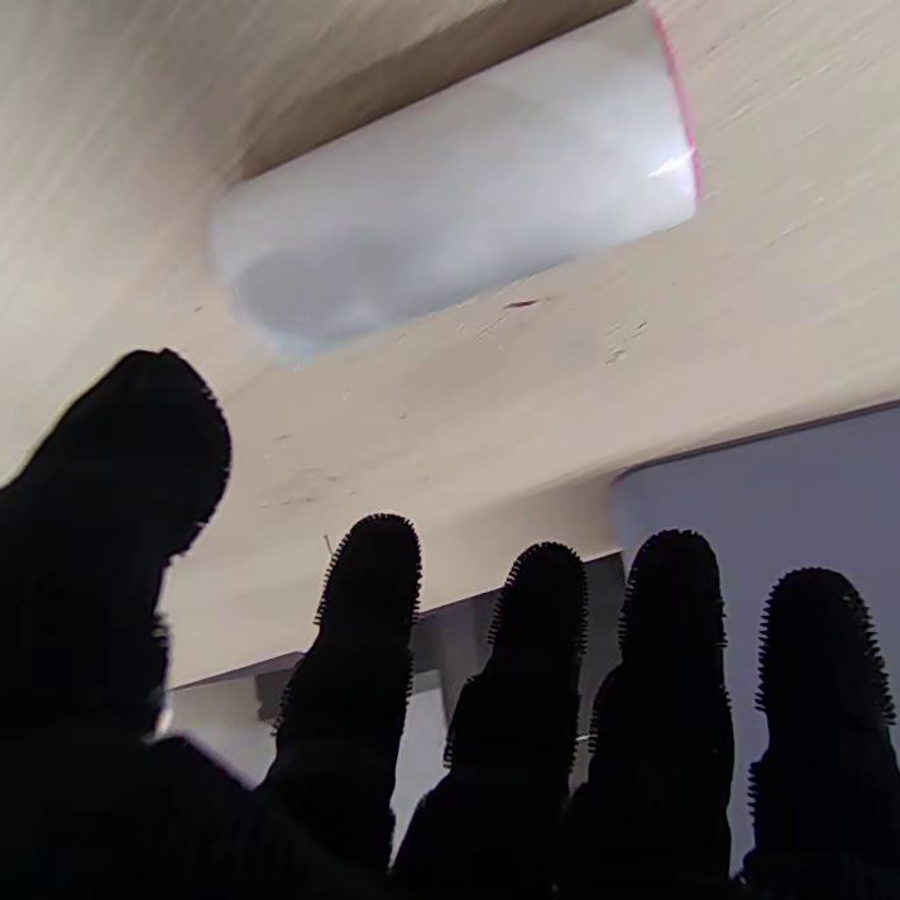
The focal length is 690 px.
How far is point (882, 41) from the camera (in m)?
0.162
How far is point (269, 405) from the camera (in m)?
0.274
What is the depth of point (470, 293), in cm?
16.5
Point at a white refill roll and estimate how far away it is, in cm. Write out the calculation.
Position in the image: (523, 172)
Opposite edges: (230, 284), (683, 103)
Size in the image = sqrt((683 - 230)^2 + (284 - 103)^2) = 488 px
Physical size: about 10.4 cm
Distance from the camera = focal length * physical size / size in the image = 690 * 10.4 / 488 = 14.7 cm
